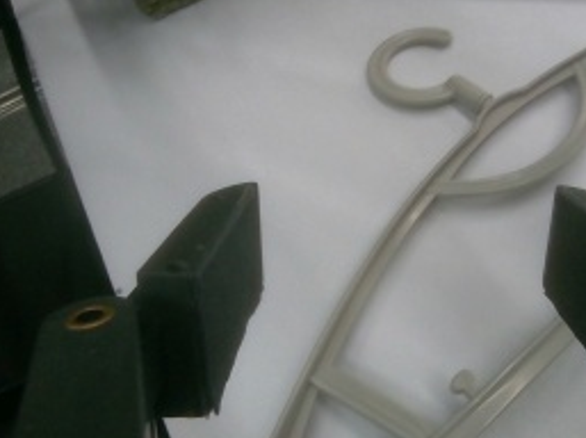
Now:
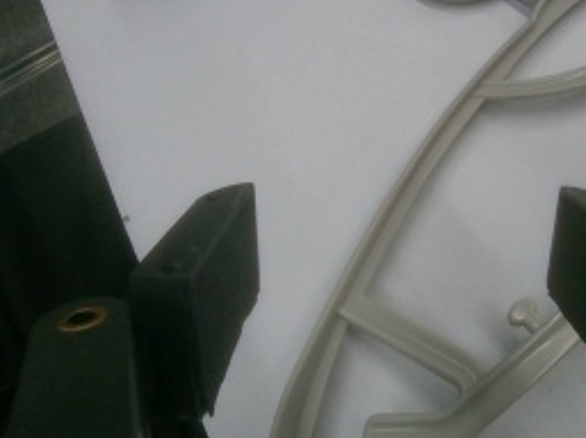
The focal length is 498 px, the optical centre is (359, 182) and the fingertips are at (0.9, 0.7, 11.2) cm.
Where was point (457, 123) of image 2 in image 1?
[413, 214]
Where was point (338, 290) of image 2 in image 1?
[311, 362]
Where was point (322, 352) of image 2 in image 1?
[296, 417]
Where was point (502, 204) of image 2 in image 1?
[450, 286]
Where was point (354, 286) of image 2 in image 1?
[324, 357]
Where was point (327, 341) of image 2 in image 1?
[300, 407]
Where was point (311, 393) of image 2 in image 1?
out of view
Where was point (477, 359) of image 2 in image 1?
[426, 421]
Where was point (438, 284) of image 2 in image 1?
[395, 355]
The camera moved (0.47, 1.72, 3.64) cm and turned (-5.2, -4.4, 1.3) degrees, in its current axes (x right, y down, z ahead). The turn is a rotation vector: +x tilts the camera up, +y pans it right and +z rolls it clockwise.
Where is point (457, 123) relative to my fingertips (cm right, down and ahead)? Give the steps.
Match in image 1: (413, 214)
Lens distortion: small
Corrected for the turn = (413, 214) rotated by (5.2, 4.4, -1.3) degrees = (452, 167)
Shift in y = 167 - 123 = 44 px
Pixels from centre = 167 - 182 = -15 px
Depth = (focal length * move down - pixels from centre * move ahead) / shift = (498 * 1.72 - (-15) * 3.64) / 44 = (856.56 - (-54.6)) / 44 = 911.16 / 44 = 20.7 cm
Right of the camera = (x - centre x) * depth / focal length = (457 - 359) * 20.7 / 498 = 4.1 cm
Down from the camera = (y - centre y) * depth / focal length = (123 - 182) * 20.7 / 498 = -2.5 cm
From the fingertips = (right, down, depth) - fingertips = (4.1, -2.5, 20.7) - (0.9, 0.7, 11.2) = (3.2, -3.2, 9.5) cm
Would closing now pinch that exact spot? no
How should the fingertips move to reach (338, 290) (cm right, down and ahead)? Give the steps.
Match in image 1: (311, 362)
Lens distortion: small
Corrected for the turn = (311, 362) rotated by (5.2, 4.4, -1.3) degrees = (354, 312)
Shift in y = 312 - 290 = 22 px
Pixels from centre = 312 - 182 = 130 px
Depth = (focal length * move down - pixels from centre * move ahead) / shift = (498 * 1.72 - 130 * 3.64) / 22 = (856.56 - 473.2) / 22 = 383.36 / 22 = 17.4 cm
Right of the camera = (x - centre x) * depth / focal length = (338 - 359) * 17.4 / 498 = -0.7 cm
Down from the camera = (y - centre y) * depth / focal length = (290 - 182) * 17.4 / 498 = 3.8 cm
From the fingertips = (right, down, depth) - fingertips = (-0.7, 3.8, 17.4) - (0.9, 0.7, 11.2) = (-1.6, 3.1, 6.2) cm
Would closing now pinch that exact spot? no
